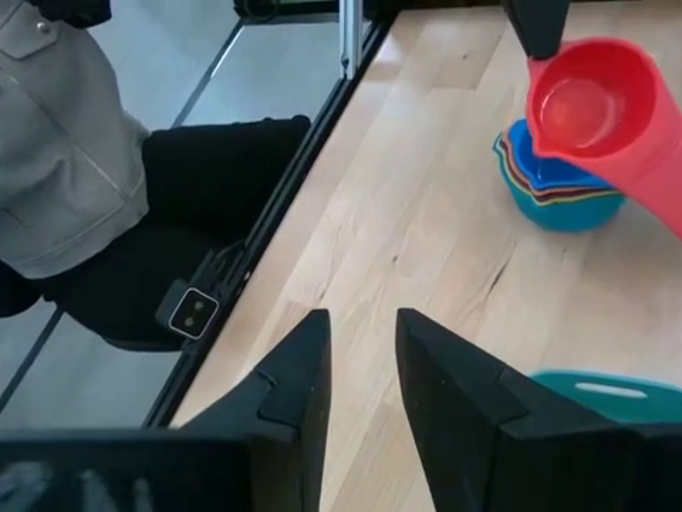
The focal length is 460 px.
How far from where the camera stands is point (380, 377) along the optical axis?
368 mm

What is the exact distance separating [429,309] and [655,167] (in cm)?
19.1

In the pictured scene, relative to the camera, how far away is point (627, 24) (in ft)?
1.32

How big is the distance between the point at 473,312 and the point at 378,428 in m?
0.12

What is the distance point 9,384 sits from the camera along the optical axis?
5.801 feet

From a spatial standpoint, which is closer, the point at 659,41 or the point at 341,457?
the point at 341,457

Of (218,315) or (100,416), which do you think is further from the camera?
(100,416)

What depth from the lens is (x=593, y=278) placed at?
0.33 metres

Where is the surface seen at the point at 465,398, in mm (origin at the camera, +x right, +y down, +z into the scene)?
(19, 22, 70)

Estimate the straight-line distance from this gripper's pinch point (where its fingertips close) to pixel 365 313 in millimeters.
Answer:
290

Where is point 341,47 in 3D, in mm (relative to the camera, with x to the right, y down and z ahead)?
(0, -239, 523)

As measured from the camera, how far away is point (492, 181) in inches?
15.68

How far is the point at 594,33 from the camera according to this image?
1.360 feet

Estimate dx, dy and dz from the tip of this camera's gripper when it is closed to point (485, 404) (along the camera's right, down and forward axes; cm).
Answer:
(1.4, 0.3, -4.4)

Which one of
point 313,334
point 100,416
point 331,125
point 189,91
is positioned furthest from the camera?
point 189,91

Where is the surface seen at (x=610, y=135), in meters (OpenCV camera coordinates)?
(0.133, -0.059, 0.229)

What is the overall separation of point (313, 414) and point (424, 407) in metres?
0.03

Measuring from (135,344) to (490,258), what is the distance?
661 mm

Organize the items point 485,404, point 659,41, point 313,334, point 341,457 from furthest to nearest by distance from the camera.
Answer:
1. point 659,41
2. point 341,457
3. point 313,334
4. point 485,404

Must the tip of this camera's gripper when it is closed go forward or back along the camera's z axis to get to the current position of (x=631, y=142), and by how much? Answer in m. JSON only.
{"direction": "forward", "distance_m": 0.107}

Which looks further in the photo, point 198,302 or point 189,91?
point 189,91

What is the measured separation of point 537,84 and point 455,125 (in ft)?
0.70

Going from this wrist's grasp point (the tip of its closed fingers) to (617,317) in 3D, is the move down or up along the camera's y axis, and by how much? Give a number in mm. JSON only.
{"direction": "down", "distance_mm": 23}

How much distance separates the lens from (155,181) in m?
0.76

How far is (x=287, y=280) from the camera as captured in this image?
1.484 ft

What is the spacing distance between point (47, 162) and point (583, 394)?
0.64 metres

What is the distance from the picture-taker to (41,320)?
6.036 ft
